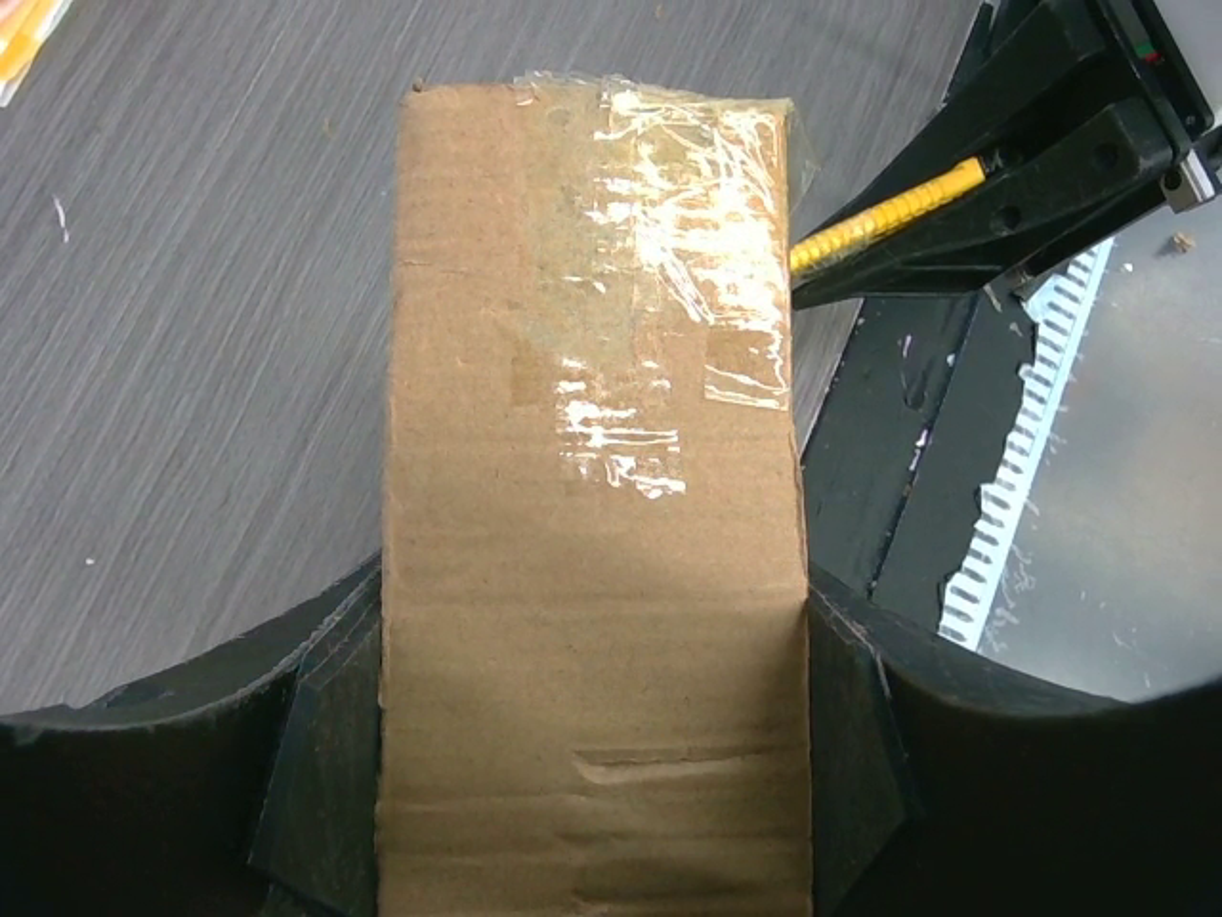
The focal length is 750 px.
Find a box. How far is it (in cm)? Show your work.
Pixel: (596, 734)
Endpoints: (386, 497), (799, 497)
Size in pixels = 799 - 386 = 413 px
Actual size ~ 5.8 cm
Depth = focal length * actual size / size in pixels = 750 * 5.8 / 413 = 10.5 cm
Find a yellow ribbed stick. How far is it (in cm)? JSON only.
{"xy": [892, 214], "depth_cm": 26.0}
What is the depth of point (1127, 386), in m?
0.433
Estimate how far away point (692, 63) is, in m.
0.411
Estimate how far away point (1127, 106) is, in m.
0.213
